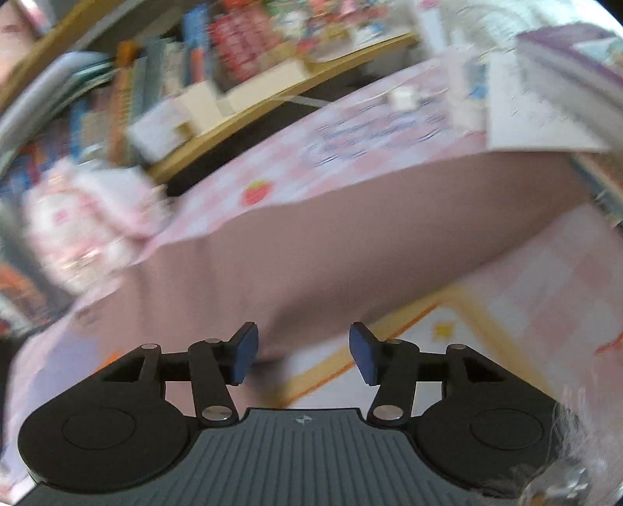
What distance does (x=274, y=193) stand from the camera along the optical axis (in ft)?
0.93

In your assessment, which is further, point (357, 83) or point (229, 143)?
point (357, 83)

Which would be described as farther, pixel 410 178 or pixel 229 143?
pixel 229 143

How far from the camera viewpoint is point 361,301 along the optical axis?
0.579ft

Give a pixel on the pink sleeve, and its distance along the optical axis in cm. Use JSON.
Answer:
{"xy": [351, 241], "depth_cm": 20.8}

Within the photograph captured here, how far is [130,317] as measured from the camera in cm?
26.3

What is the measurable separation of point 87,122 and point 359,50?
42.8 centimetres

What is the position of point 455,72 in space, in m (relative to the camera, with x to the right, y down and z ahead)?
(0.139, -0.170, 0.196)

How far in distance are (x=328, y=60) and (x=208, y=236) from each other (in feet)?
1.03

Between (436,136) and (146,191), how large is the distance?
1.083ft

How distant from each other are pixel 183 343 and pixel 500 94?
32.7 cm

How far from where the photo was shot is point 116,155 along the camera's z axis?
361mm

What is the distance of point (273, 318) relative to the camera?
0.642 feet

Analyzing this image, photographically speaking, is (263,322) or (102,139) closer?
(263,322)

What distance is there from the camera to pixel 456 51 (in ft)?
0.59

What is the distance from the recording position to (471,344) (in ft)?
0.44

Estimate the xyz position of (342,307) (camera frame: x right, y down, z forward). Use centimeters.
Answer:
(2.5, 3.0, 18.0)

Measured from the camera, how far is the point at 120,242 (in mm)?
307
